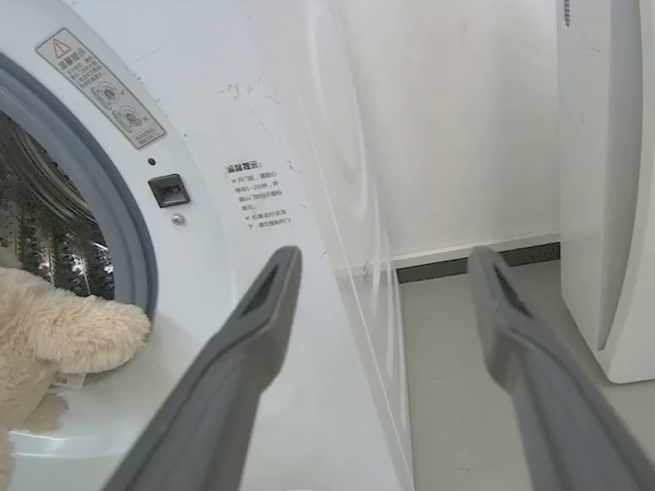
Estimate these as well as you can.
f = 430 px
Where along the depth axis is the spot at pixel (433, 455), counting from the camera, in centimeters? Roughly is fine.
~59cm.
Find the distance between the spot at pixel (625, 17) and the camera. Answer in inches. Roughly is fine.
~14in.
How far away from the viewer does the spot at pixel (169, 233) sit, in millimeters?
~330mm.
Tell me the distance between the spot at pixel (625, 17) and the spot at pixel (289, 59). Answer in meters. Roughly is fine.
~0.33m.
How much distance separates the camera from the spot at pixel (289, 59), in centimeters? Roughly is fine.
~29cm.
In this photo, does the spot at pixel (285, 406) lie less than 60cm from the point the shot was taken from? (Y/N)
Y.
